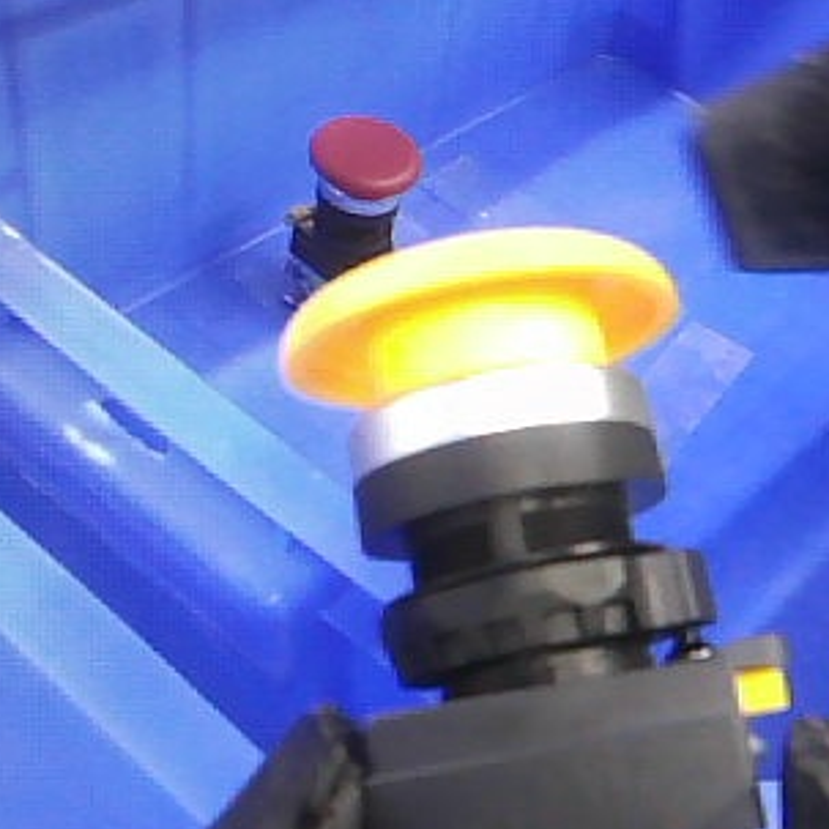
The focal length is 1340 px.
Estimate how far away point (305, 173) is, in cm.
53.0
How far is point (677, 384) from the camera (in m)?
0.537
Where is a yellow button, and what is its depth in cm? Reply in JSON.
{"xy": [493, 299], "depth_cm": 11.3}
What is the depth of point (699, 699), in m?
0.107
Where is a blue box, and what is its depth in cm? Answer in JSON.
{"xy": [42, 116], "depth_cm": 40.5}
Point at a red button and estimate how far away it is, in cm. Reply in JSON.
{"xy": [365, 154], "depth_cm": 45.9}
